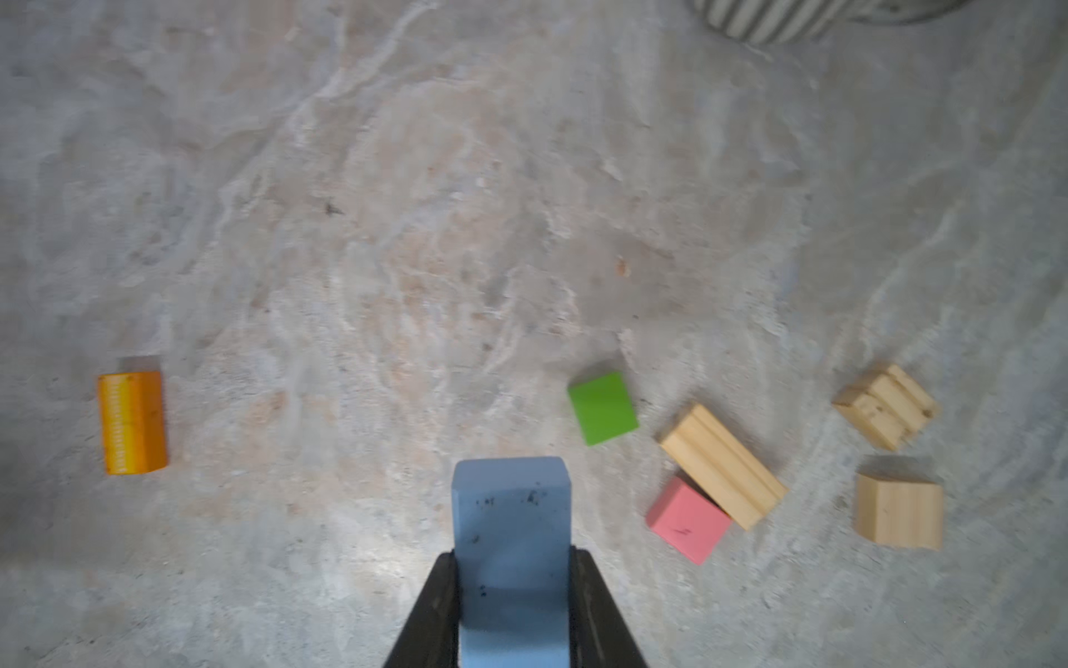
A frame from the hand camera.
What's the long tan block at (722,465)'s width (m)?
0.029 m

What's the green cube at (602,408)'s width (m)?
0.030 m

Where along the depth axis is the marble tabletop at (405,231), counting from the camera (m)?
0.224 m

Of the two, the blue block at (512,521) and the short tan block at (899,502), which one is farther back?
the short tan block

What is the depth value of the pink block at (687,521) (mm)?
198 mm

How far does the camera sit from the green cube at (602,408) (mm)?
200 mm

